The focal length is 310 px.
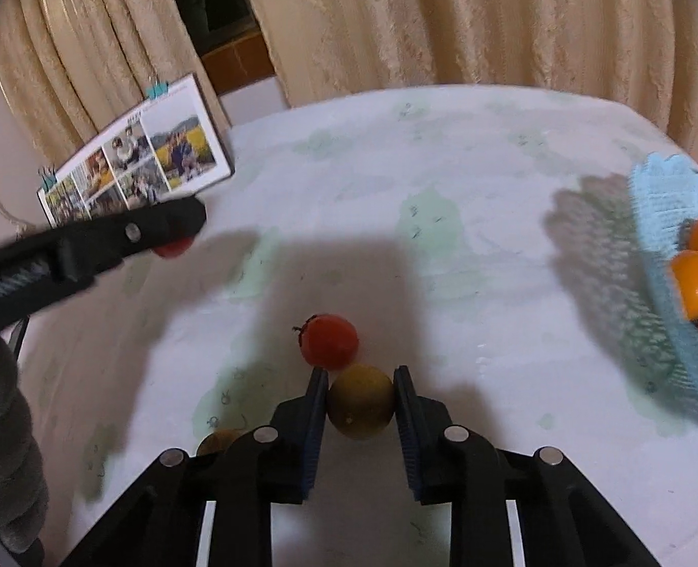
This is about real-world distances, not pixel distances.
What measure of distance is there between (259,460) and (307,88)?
0.646 meters

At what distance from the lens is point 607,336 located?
11.6cm

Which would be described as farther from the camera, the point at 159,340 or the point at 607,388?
the point at 159,340

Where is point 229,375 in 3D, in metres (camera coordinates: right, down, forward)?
(-0.067, 0.050, 0.160)

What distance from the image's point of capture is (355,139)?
31.0 centimetres

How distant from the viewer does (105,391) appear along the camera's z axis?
0.174m

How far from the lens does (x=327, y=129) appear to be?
0.350 meters

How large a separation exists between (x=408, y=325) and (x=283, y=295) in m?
0.079

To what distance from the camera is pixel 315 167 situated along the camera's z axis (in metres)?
0.290

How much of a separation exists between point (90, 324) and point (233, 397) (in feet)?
0.714

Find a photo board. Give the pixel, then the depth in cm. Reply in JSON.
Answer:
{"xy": [137, 168], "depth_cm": 30.4}

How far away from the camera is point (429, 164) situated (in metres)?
0.246

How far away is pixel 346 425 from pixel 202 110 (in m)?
0.358

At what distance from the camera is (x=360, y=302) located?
0.559 ft

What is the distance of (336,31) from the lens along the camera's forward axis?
0.448m

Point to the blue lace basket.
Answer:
(667, 219)

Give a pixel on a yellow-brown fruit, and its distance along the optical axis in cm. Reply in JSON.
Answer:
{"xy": [360, 401], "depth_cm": 10.3}

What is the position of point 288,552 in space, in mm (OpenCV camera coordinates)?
(-27, 111, 93)

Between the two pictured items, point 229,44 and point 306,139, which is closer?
point 306,139

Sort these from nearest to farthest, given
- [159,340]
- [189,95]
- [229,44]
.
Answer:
[159,340]
[189,95]
[229,44]
